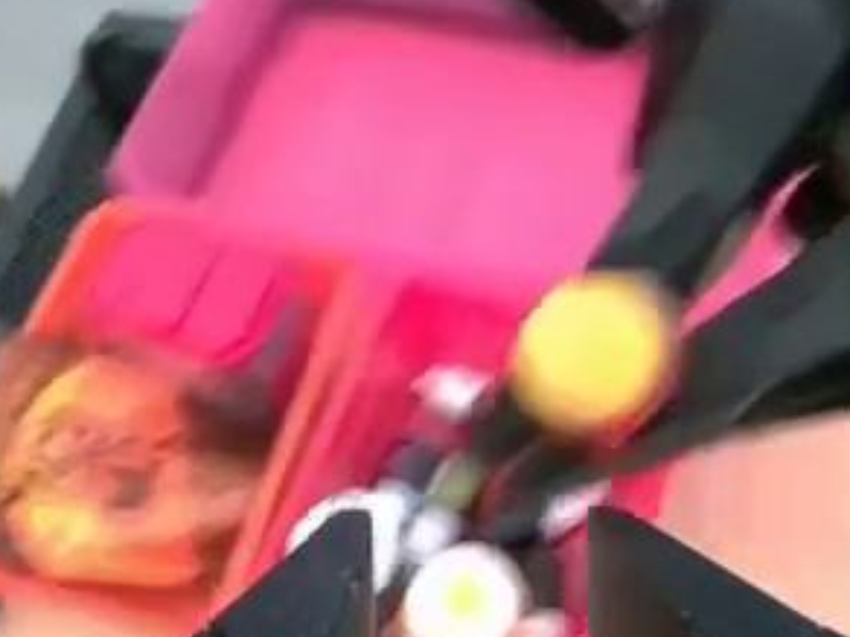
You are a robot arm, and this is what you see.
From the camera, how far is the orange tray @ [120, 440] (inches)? ~13 in.
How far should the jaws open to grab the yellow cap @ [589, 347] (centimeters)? ~2 cm.
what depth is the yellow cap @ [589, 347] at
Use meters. ~0.13 m.
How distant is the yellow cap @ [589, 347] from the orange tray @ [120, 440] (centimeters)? ~24 cm.
